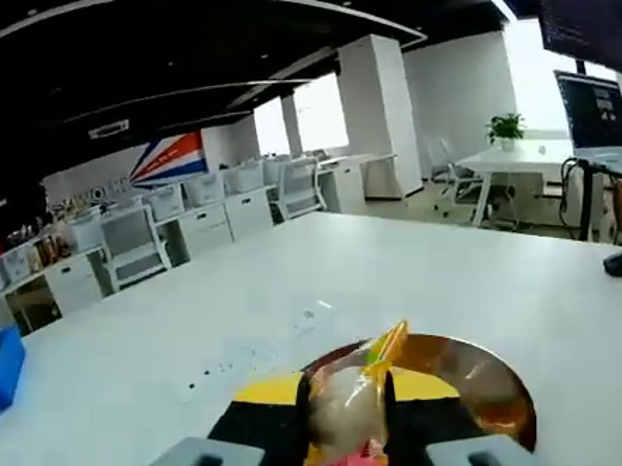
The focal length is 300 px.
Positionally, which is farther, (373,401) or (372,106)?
(372,106)

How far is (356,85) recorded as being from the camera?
3.99m

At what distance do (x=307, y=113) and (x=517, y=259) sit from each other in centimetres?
584.9

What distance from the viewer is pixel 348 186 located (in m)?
3.01

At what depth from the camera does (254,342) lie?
1.458 ft

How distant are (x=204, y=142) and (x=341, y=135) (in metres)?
3.51

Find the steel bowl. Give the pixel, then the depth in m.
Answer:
(494, 383), 0.182 m

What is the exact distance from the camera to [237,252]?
0.92m

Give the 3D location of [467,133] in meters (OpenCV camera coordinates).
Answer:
(2.447, -1.599, 4.032)

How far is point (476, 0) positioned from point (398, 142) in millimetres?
2428

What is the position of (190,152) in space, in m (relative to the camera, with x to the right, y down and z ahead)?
(-3.070, -1.982, 6.863)

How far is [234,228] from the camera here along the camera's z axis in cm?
237.9

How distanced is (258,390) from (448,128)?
16.621 feet

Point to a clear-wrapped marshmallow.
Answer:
(345, 416)

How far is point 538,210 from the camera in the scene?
2515 mm

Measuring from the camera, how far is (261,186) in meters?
2.54

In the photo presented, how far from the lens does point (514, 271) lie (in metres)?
0.45

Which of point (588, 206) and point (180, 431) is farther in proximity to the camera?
point (588, 206)

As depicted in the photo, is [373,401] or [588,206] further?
[588,206]
